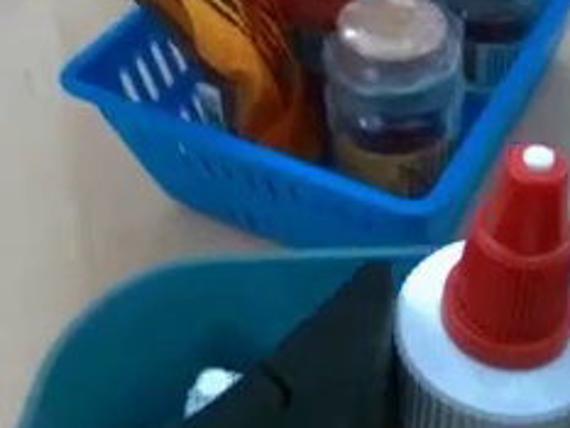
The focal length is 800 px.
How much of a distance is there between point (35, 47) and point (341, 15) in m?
0.160

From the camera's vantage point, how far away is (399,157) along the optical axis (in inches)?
8.84

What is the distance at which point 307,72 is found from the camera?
25.1 centimetres

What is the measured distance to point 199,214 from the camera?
262 mm

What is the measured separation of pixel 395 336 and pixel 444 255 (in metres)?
0.014

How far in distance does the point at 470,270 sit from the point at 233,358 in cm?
10.4

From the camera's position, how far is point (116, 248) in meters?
0.259

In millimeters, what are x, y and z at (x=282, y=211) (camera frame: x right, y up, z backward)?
(0, 1, -220)

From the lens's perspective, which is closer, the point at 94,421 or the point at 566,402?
the point at 566,402

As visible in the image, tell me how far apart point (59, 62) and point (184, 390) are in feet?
0.608

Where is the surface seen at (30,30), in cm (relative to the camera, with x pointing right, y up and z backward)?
(-10.0, 7.5, -34.0)

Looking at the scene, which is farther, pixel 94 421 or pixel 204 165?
pixel 204 165

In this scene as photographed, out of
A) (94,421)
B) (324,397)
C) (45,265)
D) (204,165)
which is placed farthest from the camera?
(45,265)

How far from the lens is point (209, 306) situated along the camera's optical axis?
0.575ft

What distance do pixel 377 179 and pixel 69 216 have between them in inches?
4.05

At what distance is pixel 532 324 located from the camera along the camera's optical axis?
8.4 centimetres

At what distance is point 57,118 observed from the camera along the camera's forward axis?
303 millimetres

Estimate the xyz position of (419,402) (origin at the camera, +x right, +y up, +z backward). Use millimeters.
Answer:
(16, -21, -90)

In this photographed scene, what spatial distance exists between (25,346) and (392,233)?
114 millimetres

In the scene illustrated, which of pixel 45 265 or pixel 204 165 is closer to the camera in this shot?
pixel 204 165

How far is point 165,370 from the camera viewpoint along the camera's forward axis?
177 millimetres

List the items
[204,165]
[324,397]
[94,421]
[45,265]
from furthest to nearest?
1. [45,265]
2. [204,165]
3. [94,421]
4. [324,397]

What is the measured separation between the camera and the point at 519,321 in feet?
0.276
